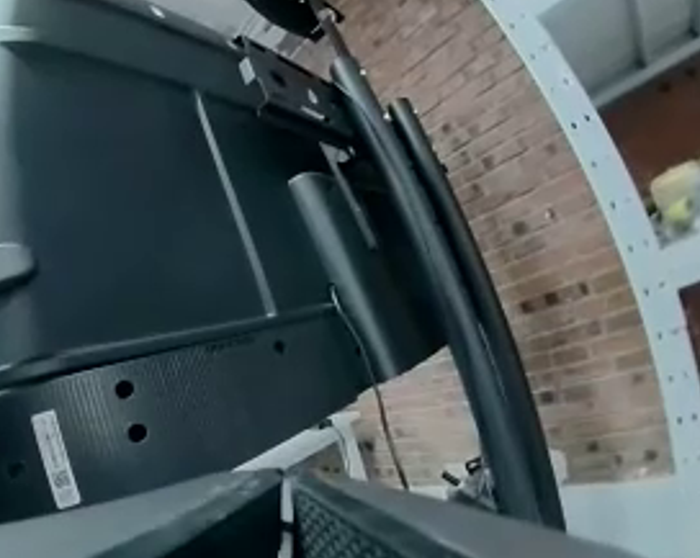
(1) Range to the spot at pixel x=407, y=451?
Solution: Depth: 1546 millimeters.
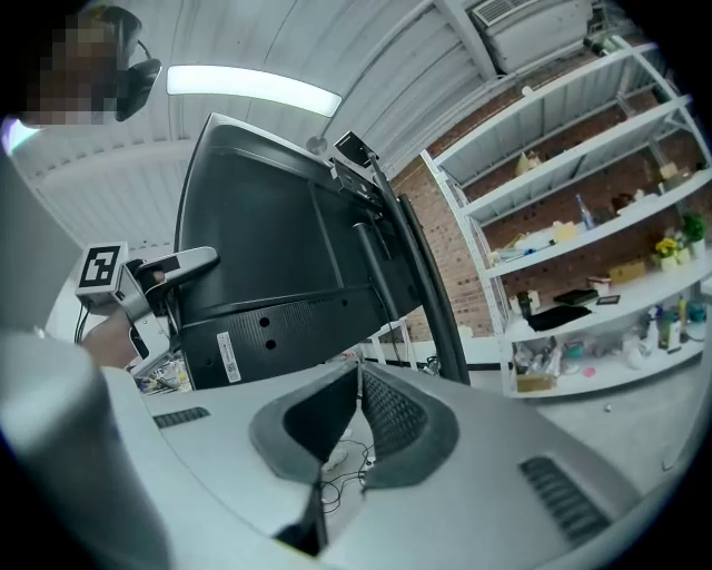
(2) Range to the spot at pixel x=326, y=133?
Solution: Depth: 1445 millimeters.
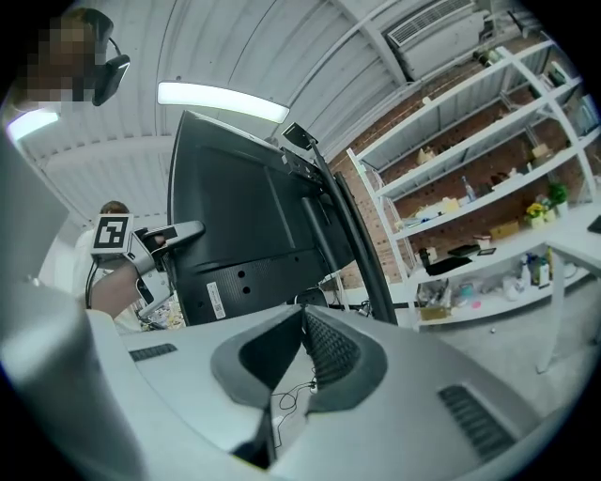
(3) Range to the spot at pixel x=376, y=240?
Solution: Depth: 1857 millimeters.
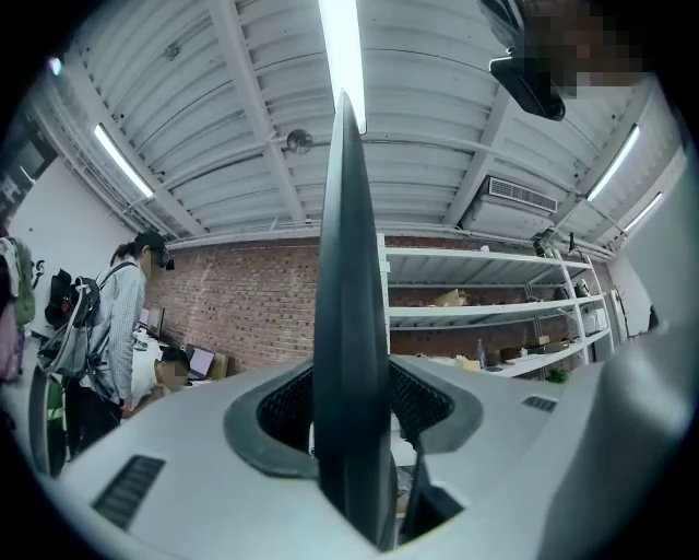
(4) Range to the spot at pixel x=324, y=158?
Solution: Depth: 1430 millimeters.
